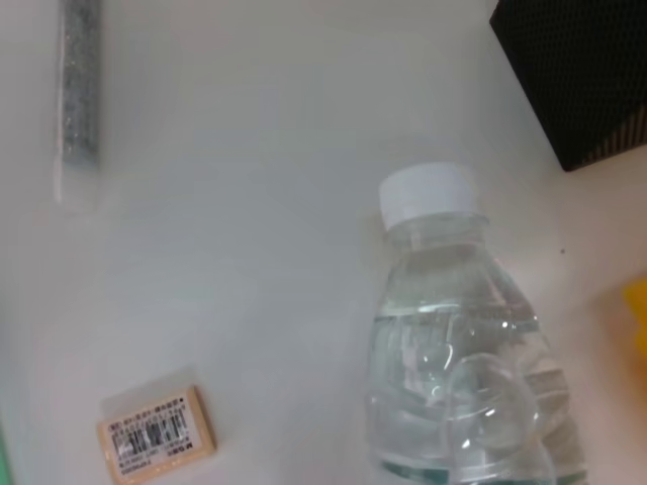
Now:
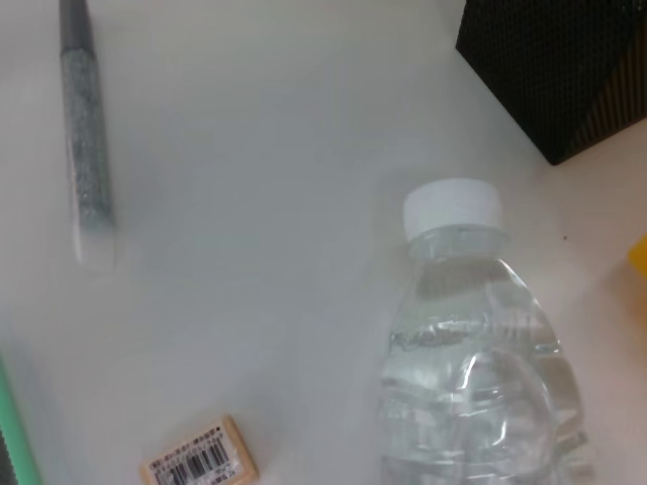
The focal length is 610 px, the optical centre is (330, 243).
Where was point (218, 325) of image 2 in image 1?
[196, 290]
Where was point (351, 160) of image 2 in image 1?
[358, 132]
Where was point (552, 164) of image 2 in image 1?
[565, 169]
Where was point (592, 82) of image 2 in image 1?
[627, 101]
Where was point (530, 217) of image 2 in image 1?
[532, 224]
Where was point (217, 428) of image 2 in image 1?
[181, 399]
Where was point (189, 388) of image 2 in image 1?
[158, 350]
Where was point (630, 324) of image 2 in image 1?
[610, 351]
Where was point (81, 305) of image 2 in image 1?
[55, 246]
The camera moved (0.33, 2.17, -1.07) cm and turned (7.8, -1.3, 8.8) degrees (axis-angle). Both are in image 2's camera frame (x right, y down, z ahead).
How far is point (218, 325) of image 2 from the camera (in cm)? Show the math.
Match in image 1: (196, 290)
Lens distortion: small
Corrected for the turn = (196, 290) rotated by (-7.8, 1.3, -8.8) degrees = (223, 394)
Disparity in y = 394 - 325 = 69 px
Pixels from centre = 394 - 243 = 151 px
Depth = (focal length · move down - pixels from centre · move ahead) / disparity = (610 · 2.17 - 151 · (-1.07)) / 69 = (1323.7 - (-161.57)) / 69 = 1485.27 / 69 = 21.5 cm
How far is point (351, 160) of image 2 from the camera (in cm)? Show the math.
Match in image 1: (358, 132)
Lens distortion: small
Corrected for the turn = (358, 132) rotated by (-7.8, 1.3, -8.8) degrees = (361, 212)
Disparity in y = 212 - 160 = 52 px
Pixels from centre = 212 - 243 = -31 px
Depth = (focal length · move down - pixels from centre · move ahead) / disparity = (610 · 2.17 - (-31) · (-1.07)) / 52 = (1323.7 - 33.17) / 52 = 1290.53 / 52 = 24.8 cm
